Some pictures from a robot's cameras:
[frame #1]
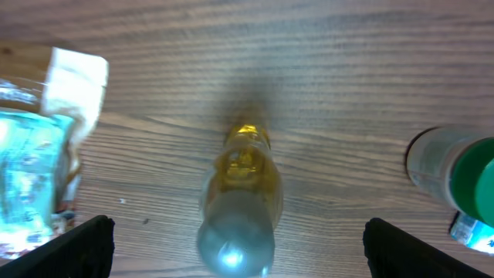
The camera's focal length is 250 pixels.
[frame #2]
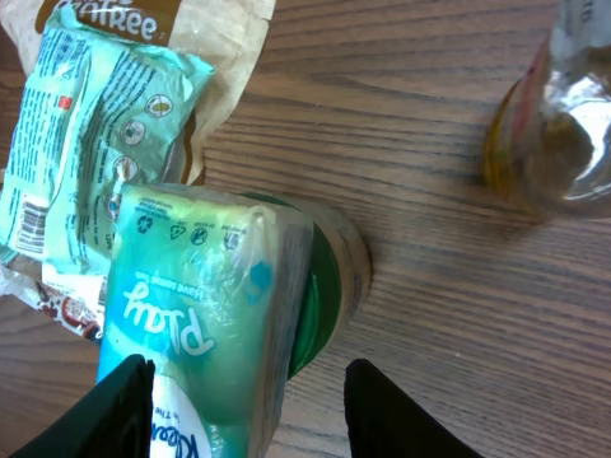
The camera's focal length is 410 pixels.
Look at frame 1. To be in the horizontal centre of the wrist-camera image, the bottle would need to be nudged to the left.
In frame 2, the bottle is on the right.
